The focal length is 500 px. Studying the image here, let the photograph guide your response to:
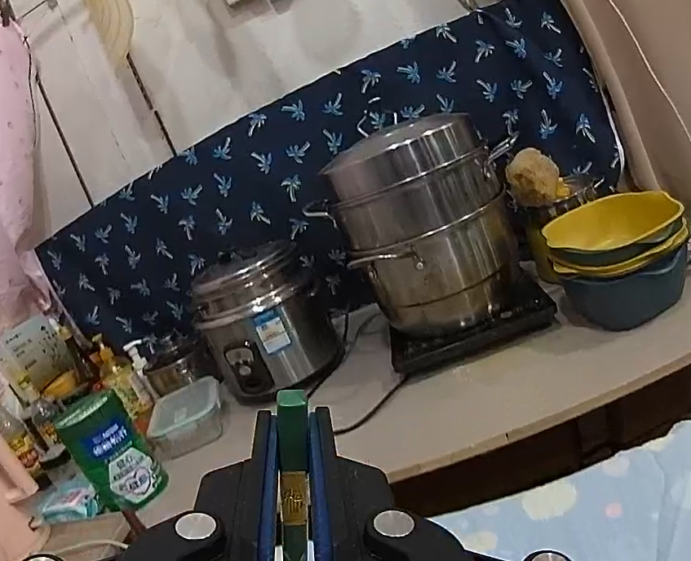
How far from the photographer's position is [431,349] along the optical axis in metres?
0.80

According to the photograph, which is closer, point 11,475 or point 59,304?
point 11,475

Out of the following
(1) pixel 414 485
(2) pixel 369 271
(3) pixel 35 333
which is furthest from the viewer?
(3) pixel 35 333

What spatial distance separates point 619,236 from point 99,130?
123.7 centimetres

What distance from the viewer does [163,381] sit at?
1.09 metres

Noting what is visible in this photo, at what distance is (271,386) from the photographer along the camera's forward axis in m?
0.91

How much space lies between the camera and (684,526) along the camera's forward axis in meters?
0.35

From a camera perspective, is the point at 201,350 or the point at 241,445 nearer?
the point at 241,445

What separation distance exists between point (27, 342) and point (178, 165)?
58.7cm

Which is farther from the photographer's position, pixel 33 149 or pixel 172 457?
pixel 33 149

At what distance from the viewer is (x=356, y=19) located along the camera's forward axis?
3.638 ft

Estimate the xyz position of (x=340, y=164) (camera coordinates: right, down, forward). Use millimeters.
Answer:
(-6, -179, 769)

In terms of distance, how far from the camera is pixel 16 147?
110.0 cm

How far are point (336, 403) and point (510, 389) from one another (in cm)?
30.4

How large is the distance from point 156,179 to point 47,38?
58.9 centimetres

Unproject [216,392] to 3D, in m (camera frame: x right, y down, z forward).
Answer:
(-0.244, 0.214, 0.926)

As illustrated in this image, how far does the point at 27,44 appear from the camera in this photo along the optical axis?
1111mm

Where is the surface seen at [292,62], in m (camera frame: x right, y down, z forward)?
(-0.119, -0.529, 1.140)

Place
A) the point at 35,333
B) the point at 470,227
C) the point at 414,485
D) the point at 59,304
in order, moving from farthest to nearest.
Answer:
the point at 59,304 > the point at 35,333 > the point at 470,227 > the point at 414,485

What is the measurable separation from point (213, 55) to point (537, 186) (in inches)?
32.42

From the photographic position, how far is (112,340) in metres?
1.26

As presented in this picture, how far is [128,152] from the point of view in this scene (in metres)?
1.21

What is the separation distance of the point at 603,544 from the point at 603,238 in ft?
1.74
